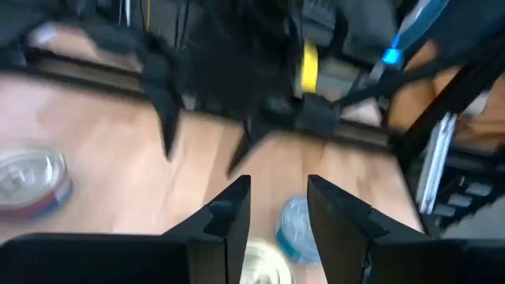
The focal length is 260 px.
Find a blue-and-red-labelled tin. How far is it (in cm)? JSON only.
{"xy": [35, 181], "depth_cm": 27.2}
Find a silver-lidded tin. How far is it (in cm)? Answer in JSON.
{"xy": [265, 267], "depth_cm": 25.9}
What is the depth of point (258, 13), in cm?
15.2
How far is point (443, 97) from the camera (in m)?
0.39
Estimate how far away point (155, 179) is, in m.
0.35
